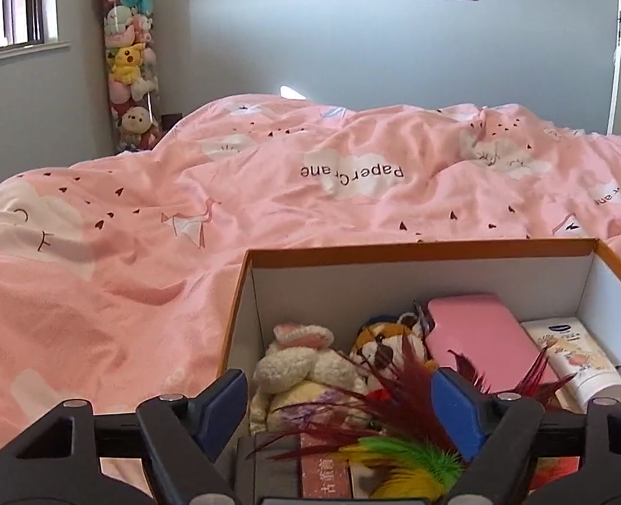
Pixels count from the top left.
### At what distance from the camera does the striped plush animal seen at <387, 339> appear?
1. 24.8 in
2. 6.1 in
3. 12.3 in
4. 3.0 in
3

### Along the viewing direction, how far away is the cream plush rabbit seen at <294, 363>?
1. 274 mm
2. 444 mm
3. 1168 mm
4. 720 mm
1

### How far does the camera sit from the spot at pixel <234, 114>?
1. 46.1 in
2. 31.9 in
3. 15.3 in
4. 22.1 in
1

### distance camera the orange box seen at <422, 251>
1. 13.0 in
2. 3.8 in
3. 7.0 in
1

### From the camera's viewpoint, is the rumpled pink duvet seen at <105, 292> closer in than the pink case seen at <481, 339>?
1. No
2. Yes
1

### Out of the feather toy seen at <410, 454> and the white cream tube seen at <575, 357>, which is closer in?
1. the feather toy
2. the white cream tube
1

